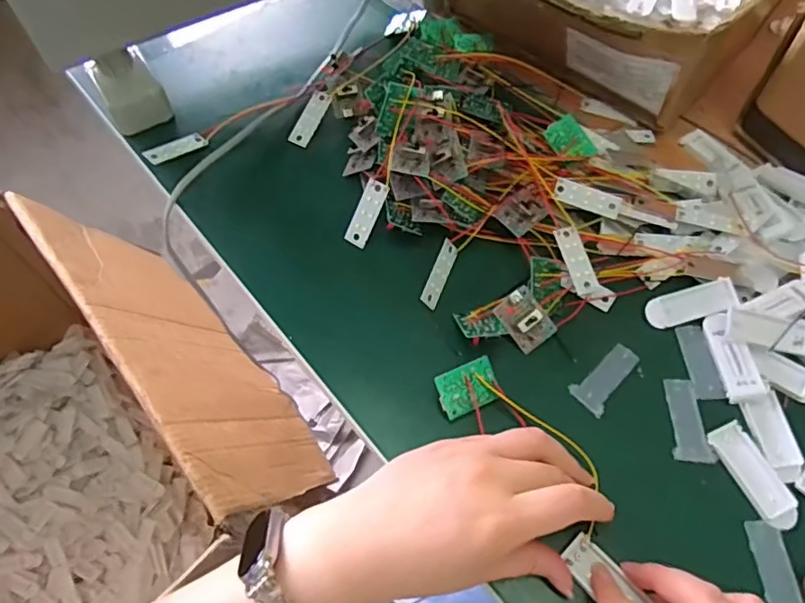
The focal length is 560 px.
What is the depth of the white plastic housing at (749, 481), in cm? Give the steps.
Endpoints: (718, 427), (793, 527)
Actual size ≈ 6.9 cm
Apparent size = √((793 − 718)² + (527 − 427)²) = 125 px
Depth = focal length × actual size ÷ apparent size = 560 × 6.9 ÷ 125 = 30.9 cm
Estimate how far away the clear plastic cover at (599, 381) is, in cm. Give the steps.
Endpoints: (631, 350), (581, 404)
Actual size ≈ 4.5 cm
Apparent size = √((631 − 581)² + (404 − 350)²) = 74 px
Depth = focal length × actual size ÷ apparent size = 560 × 4.5 ÷ 74 = 34.1 cm
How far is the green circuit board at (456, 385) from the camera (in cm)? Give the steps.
Endpoints: (438, 400), (495, 375)
Actual size ≈ 3.6 cm
Apparent size = √((495 − 438)² + (400 − 375)²) = 62 px
Depth = focal length × actual size ÷ apparent size = 560 × 3.6 ÷ 62 = 32.5 cm
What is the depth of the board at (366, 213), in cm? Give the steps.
Endpoints: (380, 181), (353, 245)
Actual size ≈ 4.7 cm
Apparent size = √((380 − 353)² + (245 − 181)²) = 69 px
Depth = focal length × actual size ÷ apparent size = 560 × 4.7 ÷ 69 = 38.1 cm
